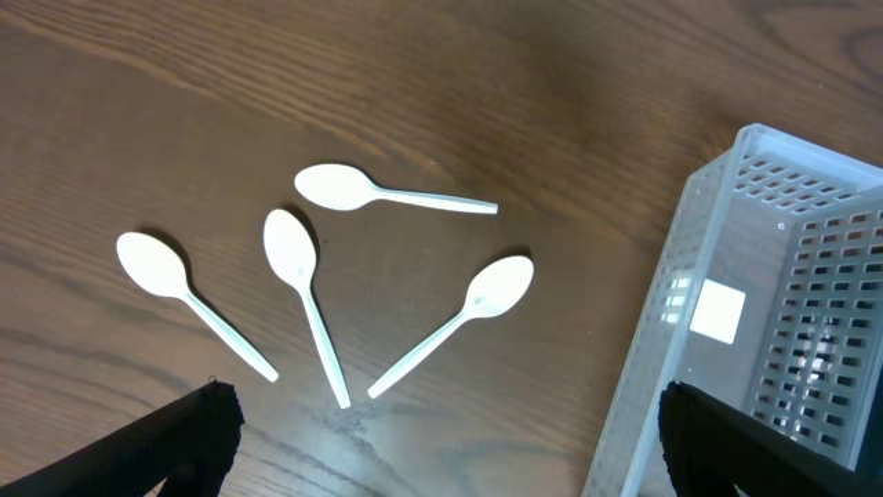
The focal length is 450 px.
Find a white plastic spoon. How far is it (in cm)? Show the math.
Location: (290, 247)
Opposite edges: (276, 209), (342, 407)
Apparent size = √((342 − 276)² + (407 − 209)²) = 209 px
Actual size ≈ 17.0 cm
Depth = focal length × actual size / apparent size = 450 × 17.0 / 209 = 36.6 cm
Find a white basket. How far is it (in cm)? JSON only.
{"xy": [762, 199], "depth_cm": 37.0}
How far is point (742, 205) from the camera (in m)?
0.38
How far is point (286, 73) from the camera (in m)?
0.39
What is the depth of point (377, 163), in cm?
38.5
